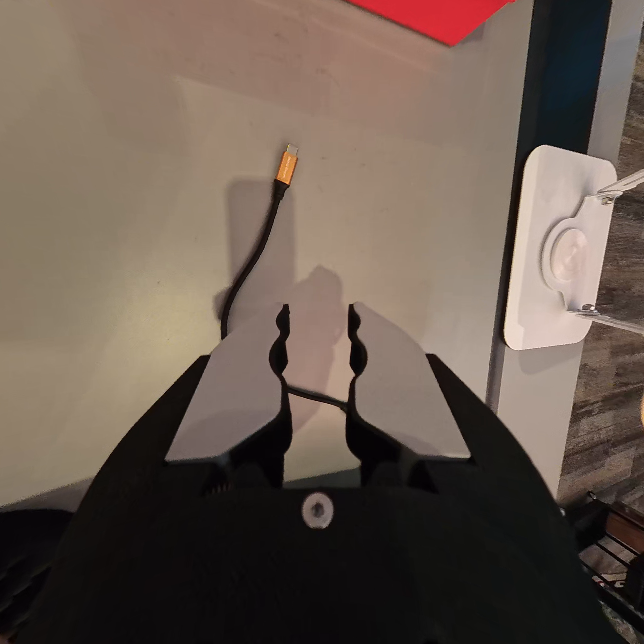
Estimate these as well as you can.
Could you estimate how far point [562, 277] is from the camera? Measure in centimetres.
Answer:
32.1 centimetres
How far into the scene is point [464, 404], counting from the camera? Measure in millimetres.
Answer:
76 millimetres
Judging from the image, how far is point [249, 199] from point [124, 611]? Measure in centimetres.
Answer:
21.2 centimetres
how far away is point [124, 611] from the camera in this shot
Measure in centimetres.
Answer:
3.9 centimetres
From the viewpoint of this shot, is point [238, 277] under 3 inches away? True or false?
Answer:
False
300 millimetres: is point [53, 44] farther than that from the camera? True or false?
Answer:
False
